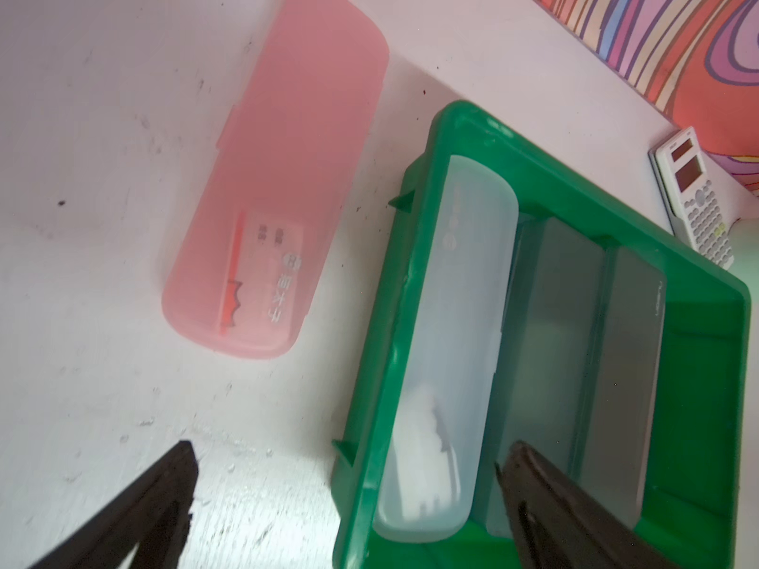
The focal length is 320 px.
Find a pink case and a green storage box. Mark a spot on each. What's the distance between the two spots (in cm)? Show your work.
Pink case: at (250, 259), depth: about 17.5 cm
Green storage box: at (687, 524), depth: about 29.7 cm
Gap across the image: about 43.3 cm
Depth gap = 29.7 - 17.5 = 12.2 cm
Straight-line distance = sqrt(gap across the image^2 + depth gap^2) = sqrt(43.3^2 + 12.2^2) = 45.0 cm
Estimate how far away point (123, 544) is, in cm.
6.6
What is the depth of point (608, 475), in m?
0.23
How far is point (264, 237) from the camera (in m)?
0.18
